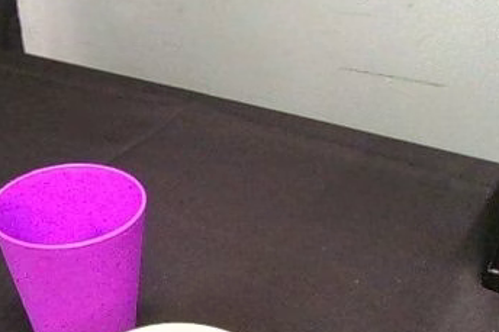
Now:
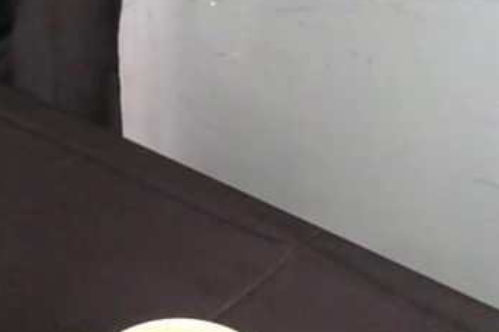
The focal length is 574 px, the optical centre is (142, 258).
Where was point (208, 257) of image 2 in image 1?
[107, 120]
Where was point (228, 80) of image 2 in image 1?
[123, 16]
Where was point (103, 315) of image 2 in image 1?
[12, 165]
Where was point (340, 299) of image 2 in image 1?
[224, 135]
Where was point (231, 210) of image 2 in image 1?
[127, 90]
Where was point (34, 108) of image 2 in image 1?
out of view
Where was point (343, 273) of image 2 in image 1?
[227, 119]
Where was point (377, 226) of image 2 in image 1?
hidden
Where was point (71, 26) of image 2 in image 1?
out of view
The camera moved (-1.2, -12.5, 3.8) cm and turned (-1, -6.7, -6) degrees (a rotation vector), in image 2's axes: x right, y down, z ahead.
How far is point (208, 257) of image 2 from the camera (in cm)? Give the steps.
In image 1: (107, 120)
Lens distortion: small
Corrected for the turn = (107, 120) rotated by (1, 6.7, 6) degrees = (189, 110)
Shift in y = 110 - 257 = -147 px
Pixels from centre = 110 - 258 = -148 px
Depth = (focal length * move down - pixels from centre * move ahead) / shift = (574 * (-12.5) - (-148) * 3.8) / (-147) = (-7175 - (-562.4)) / (-147) = -6612.6 / (-147) = 45.0 cm
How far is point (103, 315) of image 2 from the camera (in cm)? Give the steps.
In image 1: (12, 165)
Lens distortion: small
Corrected for the turn = (12, 165) rotated by (1, 6.7, 6) degrees = (91, 147)
Shift in y = 147 - 315 = -168 px
Pixels from centre = 147 - 258 = -111 px
Depth = (focal length * move down - pixels from centre * move ahead) / shift = (574 * (-12.5) - (-111) * 3.8) / (-168) = (-7175 - (-421.8)) / (-168) = -6753.2 / (-168) = 40.2 cm
